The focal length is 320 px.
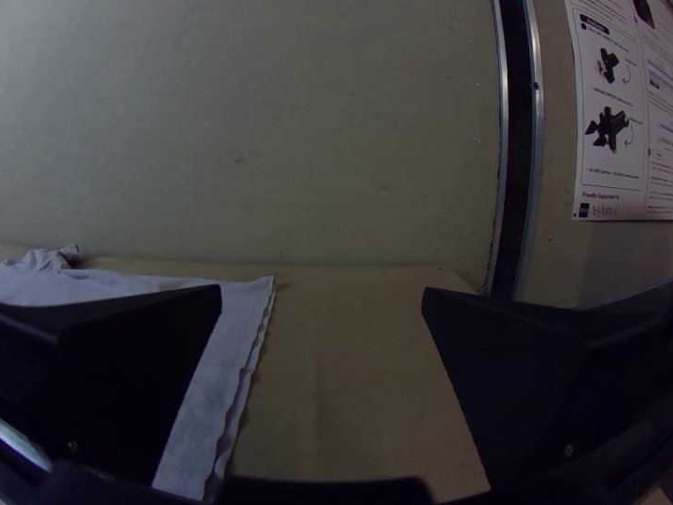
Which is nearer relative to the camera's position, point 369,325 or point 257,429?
point 257,429

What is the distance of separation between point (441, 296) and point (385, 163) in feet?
1.570

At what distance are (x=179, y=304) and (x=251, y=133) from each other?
49.6 centimetres

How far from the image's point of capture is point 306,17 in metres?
0.453

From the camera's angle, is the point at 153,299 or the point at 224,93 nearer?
the point at 153,299

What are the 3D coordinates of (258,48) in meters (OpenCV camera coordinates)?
(-0.135, -0.353, 0.466)

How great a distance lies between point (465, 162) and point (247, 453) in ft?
1.843

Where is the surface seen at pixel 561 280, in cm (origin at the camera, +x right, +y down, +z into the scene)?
(54.2, 8.4, 63.8)

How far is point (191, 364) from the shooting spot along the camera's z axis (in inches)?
3.30

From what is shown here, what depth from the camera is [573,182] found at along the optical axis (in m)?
0.565

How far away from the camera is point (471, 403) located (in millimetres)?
77

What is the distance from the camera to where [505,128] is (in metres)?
0.528

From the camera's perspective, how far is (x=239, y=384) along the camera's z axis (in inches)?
10.48

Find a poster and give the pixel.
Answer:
(643,113)

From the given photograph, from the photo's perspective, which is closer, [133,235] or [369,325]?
[369,325]

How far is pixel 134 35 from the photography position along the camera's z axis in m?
0.429

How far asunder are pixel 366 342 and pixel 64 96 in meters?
0.760

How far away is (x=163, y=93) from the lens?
475mm
